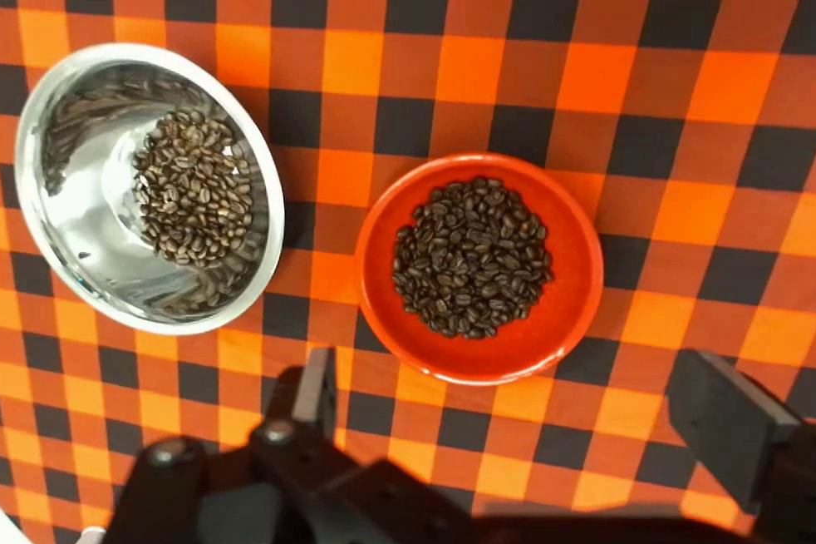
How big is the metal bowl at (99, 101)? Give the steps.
Real span ≈ 20.3 cm
Opposite edges: (55, 65), (241, 312)
Span in pixels = sqrt((241 - 55)^2 + (312 - 65)^2) = 309 px
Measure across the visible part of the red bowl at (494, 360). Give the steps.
Real span ≈ 17.1 cm
Opposite edges: (359, 281), (602, 256)
Span in pixels = sqrt((602 - 359)^2 + (281 - 256)^2) = 244 px
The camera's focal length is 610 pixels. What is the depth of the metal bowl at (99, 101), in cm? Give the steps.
Distance from the camera = focal length * real span / span in pixels = 610 * 20.3 / 309 = 40.1 cm
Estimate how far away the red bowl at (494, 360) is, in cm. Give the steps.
Distance from the camera = focal length * real span / span in pixels = 610 * 17.1 / 244 = 42.8 cm
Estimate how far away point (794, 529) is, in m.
0.087
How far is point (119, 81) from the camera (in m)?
0.419
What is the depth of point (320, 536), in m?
0.099
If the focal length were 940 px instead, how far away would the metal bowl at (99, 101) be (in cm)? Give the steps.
Distance from the camera = focal length * real span / span in pixels = 940 * 20.3 / 309 = 61.8 cm
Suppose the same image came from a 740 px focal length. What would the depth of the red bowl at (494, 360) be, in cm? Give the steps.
Distance from the camera = focal length * real span / span in pixels = 740 * 17.1 / 244 = 51.9 cm
